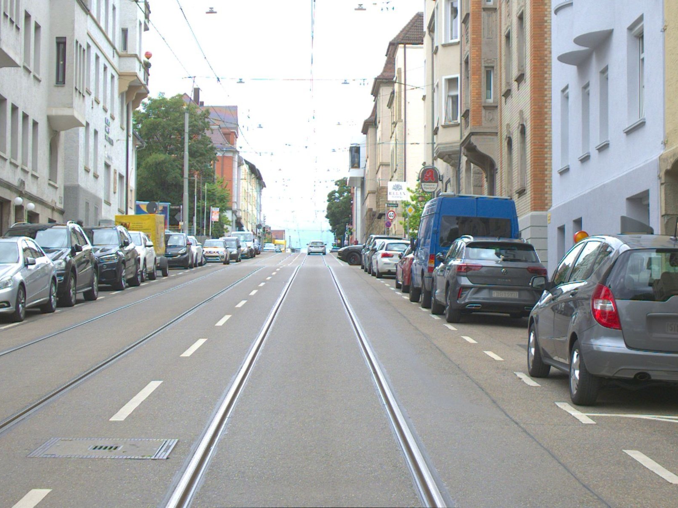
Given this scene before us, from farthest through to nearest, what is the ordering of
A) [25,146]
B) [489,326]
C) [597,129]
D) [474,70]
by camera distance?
1. [474,70]
2. [25,146]
3. [597,129]
4. [489,326]

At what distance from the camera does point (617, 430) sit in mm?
11819

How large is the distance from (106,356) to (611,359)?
692cm

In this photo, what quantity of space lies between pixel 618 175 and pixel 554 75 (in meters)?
10.3

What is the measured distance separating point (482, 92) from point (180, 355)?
3239 cm

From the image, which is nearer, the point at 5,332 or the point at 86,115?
the point at 5,332

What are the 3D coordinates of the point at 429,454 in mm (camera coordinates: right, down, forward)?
(628, 1378, 10061)

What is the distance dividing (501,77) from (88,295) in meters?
20.8

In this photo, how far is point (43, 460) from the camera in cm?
954

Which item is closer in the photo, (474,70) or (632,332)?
(632,332)

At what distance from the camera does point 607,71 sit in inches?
1209

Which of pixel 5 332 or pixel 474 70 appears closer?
pixel 5 332

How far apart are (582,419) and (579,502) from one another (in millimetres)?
4098

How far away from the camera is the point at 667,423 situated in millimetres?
12431

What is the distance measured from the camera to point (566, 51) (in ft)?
117

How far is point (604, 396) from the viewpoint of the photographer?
13.0 m

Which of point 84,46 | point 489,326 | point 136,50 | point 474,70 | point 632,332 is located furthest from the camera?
point 136,50

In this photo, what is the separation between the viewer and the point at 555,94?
128 ft

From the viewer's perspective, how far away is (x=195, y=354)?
17.8m

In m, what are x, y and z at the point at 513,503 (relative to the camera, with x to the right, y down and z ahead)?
(1.00, 1.43, 8.36)

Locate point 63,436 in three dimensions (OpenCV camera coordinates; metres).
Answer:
(-2.05, 1.35, 10.82)

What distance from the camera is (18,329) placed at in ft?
73.4

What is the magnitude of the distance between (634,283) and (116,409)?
464 centimetres
